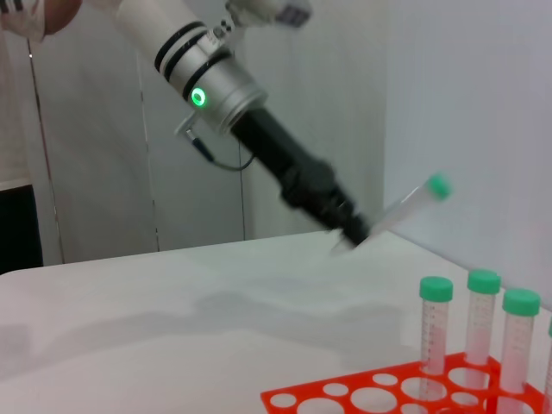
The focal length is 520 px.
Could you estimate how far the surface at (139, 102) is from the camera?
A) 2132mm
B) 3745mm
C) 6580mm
A
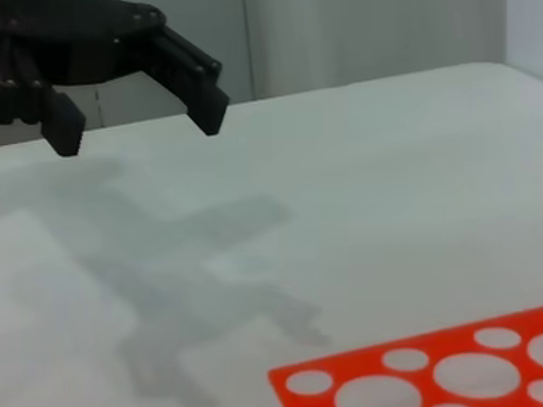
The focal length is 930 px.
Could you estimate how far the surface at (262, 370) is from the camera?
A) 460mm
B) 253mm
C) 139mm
A
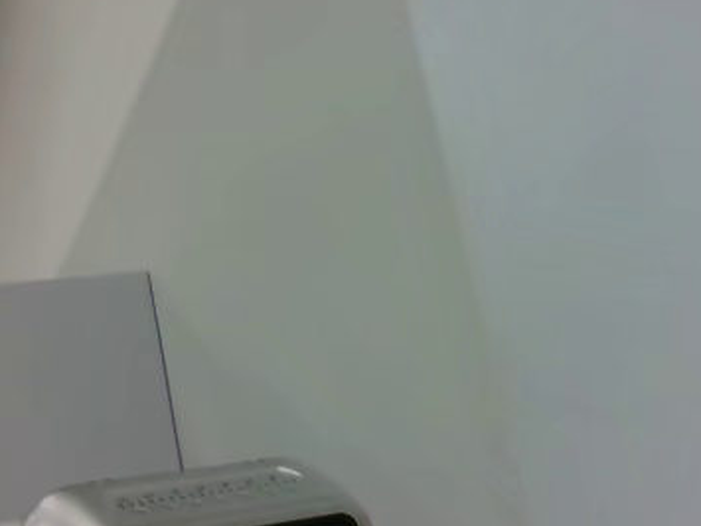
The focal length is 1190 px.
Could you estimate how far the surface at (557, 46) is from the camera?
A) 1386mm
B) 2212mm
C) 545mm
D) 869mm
D
